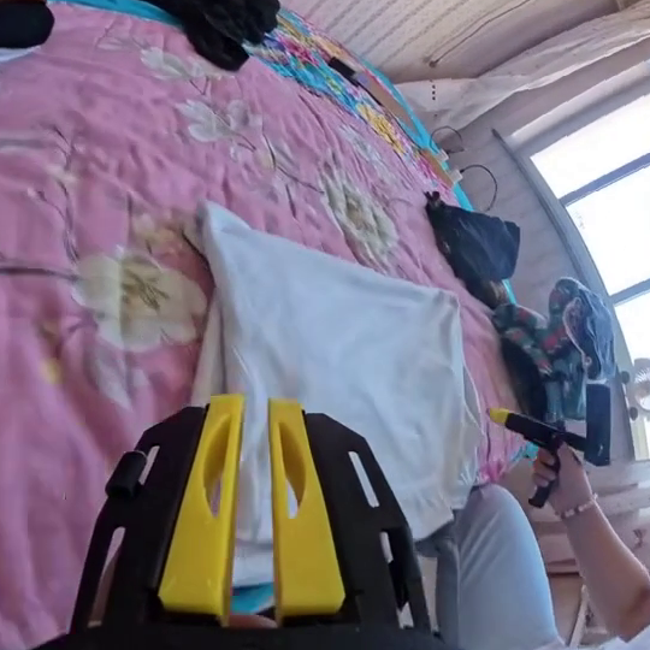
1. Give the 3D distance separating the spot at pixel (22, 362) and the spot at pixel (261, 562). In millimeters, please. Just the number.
197
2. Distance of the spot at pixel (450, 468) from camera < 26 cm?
nope
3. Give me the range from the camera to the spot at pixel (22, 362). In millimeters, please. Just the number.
139
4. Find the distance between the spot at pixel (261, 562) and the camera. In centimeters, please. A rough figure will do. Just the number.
18
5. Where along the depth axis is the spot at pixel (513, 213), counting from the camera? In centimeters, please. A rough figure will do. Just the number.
178
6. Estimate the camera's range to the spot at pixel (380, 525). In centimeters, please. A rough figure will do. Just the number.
7
